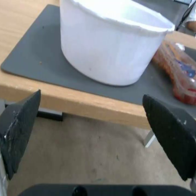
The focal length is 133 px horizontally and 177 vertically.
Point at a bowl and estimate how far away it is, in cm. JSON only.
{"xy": [111, 46], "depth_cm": 20.2}
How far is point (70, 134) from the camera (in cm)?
109.1
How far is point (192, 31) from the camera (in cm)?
173.4
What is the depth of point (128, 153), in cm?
108.7
